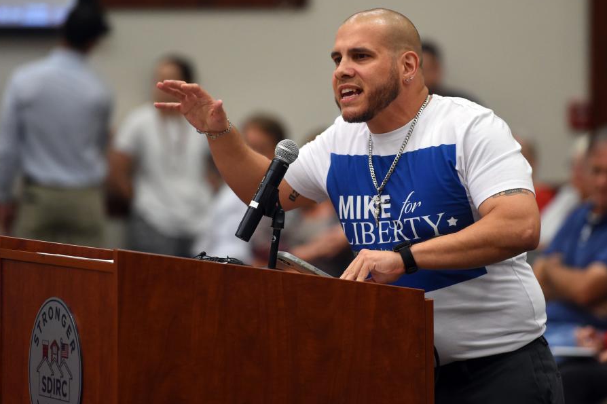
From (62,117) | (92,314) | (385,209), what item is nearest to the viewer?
(92,314)

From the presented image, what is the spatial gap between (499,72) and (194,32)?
1987mm

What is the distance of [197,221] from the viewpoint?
11.3 m

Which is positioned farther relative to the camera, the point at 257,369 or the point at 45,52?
the point at 45,52

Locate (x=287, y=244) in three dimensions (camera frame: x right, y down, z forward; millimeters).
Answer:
(-74, 196, 9165)

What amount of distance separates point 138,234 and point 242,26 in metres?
1.48

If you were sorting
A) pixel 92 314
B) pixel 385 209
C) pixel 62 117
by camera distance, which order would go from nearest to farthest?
pixel 92 314
pixel 385 209
pixel 62 117

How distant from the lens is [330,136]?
5.00m

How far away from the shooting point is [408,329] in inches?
153

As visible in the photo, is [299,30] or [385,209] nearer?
[385,209]

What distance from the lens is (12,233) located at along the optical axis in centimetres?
1068

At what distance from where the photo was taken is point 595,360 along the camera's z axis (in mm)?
7195

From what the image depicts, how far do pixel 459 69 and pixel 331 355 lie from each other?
855 cm

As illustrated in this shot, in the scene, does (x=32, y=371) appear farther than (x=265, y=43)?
No

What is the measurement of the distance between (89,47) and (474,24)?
285cm

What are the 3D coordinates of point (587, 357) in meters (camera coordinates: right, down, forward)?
(1.04, 0.57, 7.20)

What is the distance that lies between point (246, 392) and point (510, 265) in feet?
3.33

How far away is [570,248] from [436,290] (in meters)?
3.74

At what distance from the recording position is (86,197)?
10486 millimetres

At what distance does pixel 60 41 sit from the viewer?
1137 centimetres

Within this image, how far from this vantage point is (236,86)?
1187cm

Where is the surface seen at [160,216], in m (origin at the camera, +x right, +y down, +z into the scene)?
(-0.81, 0.08, 11.18)

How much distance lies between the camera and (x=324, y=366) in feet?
12.7
